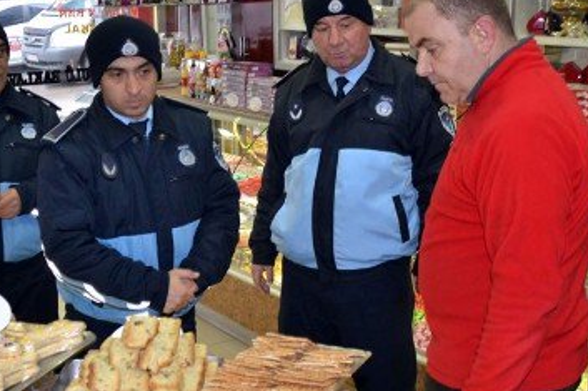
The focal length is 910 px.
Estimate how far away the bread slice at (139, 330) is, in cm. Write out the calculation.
Edge pixels: (120, 330), (157, 330)
Real span ≈ 9.7 cm
Span in the image = 157 - 120 = 37 px
Depth = focal length × real span / span in the image = 910 × 9.7 / 37 = 238.6 cm
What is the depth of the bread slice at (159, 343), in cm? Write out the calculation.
Edge pixels: (172, 318), (150, 371)
Real span ≈ 14.6 cm
Span in the image = √((172 - 150)² + (371 - 318)²) = 57 px
Depth = focal length × real span / span in the image = 910 × 14.6 / 57 = 233.1 cm
